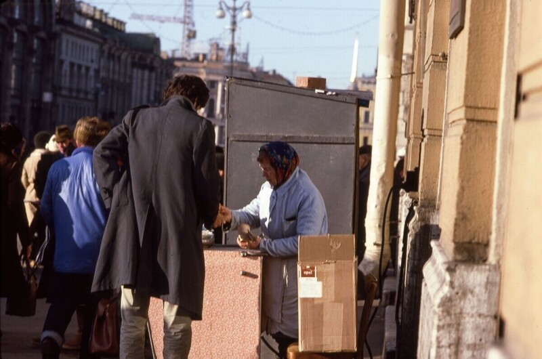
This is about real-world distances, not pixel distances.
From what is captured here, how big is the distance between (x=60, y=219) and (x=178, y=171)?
2.46 m

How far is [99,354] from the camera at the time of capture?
9960mm

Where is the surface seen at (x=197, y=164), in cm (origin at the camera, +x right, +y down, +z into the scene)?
(-38, -8, 806)

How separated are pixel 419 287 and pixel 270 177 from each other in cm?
114

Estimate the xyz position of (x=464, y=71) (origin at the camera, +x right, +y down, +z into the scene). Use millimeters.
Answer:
(775, -433, 6217)

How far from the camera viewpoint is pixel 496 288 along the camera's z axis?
5.79 meters

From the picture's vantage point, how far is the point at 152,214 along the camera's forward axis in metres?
8.01

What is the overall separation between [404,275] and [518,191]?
4.60 meters

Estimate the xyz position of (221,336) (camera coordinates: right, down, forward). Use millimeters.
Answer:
(-291, 916, 9055)

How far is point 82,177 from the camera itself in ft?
33.9

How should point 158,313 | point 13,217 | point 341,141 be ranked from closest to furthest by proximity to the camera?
point 13,217 < point 158,313 < point 341,141

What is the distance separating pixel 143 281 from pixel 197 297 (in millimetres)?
296

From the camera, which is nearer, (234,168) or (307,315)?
(307,315)

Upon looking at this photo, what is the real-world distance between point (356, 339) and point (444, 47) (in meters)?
2.22

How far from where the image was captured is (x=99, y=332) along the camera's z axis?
985 cm

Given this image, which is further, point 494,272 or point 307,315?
point 307,315

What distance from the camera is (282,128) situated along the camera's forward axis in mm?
12371

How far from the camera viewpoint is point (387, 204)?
10034 millimetres

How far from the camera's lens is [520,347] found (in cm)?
511

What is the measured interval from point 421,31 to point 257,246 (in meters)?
5.27

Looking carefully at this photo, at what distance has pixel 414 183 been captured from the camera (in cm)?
1072

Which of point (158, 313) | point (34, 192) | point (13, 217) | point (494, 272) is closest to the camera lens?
point (494, 272)
